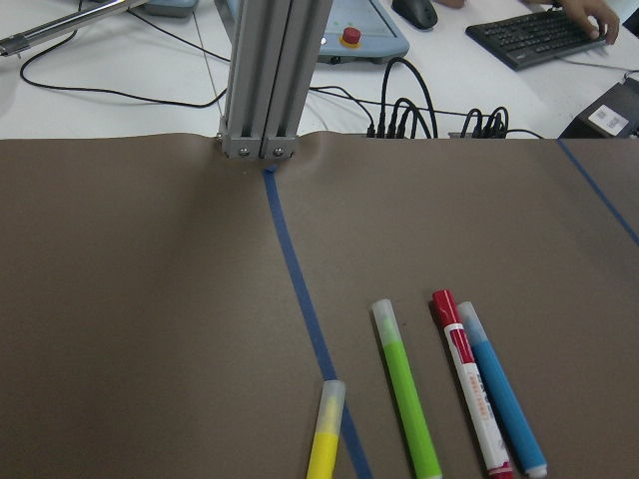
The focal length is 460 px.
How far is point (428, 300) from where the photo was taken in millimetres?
386

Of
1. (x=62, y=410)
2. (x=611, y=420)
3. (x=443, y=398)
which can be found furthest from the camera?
(x=611, y=420)

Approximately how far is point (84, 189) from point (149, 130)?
230 millimetres

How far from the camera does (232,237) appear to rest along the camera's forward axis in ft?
1.222

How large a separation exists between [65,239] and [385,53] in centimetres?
62.4

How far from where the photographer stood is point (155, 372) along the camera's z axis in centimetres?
29.4

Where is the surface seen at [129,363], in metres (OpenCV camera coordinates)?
(-0.120, 0.077, 0.292)

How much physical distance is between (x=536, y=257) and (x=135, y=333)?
14.45 inches

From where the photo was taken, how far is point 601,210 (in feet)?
1.740

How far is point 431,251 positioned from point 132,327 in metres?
0.257

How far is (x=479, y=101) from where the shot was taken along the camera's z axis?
0.819m

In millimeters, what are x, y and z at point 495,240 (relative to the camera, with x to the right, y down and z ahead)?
(172, 0, 452)

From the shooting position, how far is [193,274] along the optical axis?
343 millimetres

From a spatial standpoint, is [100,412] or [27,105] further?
[27,105]

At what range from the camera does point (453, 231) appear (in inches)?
17.54

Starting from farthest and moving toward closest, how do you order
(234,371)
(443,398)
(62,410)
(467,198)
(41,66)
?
(41,66) > (467,198) > (443,398) > (234,371) > (62,410)

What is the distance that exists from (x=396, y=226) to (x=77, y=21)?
1.671 feet

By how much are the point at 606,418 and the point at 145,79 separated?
640 millimetres

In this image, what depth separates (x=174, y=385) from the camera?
11.48 inches

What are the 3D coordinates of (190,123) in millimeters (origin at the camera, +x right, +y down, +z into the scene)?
(-166, -152, 597)

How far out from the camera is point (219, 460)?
273 mm

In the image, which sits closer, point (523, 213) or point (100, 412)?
point (100, 412)

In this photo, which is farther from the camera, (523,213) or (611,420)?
(523,213)
